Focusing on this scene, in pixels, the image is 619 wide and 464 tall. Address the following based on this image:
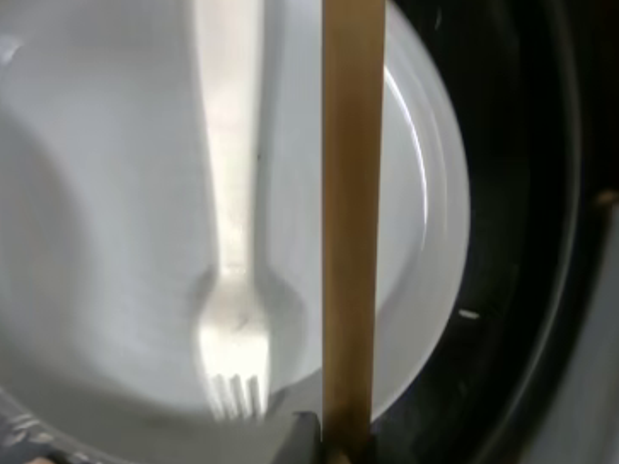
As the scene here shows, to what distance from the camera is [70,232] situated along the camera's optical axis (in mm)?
205

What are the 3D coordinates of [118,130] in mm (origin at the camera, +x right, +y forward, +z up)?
(-66, 195, 35)

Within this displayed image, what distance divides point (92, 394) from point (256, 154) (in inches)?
4.54

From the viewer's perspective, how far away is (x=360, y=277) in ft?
0.25

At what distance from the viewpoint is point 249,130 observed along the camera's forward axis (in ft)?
0.61

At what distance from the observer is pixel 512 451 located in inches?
7.64

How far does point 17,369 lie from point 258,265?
104 mm

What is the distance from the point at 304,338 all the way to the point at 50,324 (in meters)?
0.10

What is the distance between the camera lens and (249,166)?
0.621 feet

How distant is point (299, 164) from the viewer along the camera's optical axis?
0.19 m

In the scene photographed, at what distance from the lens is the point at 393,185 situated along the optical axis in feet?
0.61

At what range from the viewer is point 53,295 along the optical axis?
21.1 cm

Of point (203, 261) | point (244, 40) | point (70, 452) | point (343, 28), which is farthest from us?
point (70, 452)

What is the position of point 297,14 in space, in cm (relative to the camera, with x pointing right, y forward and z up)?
(-0.4, 17.8, 6.9)

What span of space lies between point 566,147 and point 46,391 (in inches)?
8.20

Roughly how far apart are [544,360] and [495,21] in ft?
0.37

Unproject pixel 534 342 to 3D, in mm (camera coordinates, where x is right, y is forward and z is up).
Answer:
(77, 184, -37)

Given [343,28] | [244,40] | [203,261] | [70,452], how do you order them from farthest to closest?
[70,452]
[203,261]
[244,40]
[343,28]

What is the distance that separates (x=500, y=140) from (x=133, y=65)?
0.12m

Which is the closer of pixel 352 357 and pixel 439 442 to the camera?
pixel 352 357

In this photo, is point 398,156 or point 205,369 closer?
point 398,156

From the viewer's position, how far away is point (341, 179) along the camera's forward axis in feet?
0.24

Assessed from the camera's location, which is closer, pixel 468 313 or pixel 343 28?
pixel 343 28
